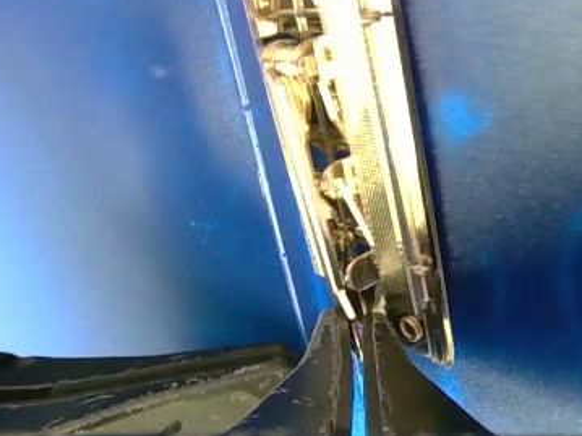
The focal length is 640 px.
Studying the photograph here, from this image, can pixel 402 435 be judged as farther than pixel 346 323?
No

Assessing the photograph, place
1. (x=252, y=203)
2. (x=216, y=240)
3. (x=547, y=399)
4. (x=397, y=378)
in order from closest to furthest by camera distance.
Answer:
(x=397, y=378), (x=547, y=399), (x=252, y=203), (x=216, y=240)

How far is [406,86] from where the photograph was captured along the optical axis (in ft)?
0.351

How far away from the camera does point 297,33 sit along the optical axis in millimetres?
115

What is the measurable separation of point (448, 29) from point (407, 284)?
49 mm

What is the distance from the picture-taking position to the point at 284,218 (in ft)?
0.511

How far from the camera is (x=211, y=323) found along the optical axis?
21.1 centimetres

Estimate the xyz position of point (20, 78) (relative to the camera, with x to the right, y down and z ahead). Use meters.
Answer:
(-0.093, -0.048, 0.235)

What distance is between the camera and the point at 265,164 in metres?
0.153

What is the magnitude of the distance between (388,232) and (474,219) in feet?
0.056

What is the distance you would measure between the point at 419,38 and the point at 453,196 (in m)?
0.029

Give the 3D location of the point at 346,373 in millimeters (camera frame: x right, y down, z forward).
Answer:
(9, 25, 101)

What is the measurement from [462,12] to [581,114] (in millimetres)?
24

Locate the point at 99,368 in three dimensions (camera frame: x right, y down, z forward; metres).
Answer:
(-0.052, 0.042, 0.180)

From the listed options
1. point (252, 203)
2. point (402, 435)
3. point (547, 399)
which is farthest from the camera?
point (252, 203)

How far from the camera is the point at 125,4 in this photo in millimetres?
167

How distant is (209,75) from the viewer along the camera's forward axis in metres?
0.154

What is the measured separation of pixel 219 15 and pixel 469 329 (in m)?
0.086

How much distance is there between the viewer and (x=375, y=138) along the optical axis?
0.113 m

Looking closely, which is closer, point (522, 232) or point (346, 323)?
point (522, 232)

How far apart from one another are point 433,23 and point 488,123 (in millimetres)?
19

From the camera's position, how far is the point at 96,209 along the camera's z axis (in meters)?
0.238
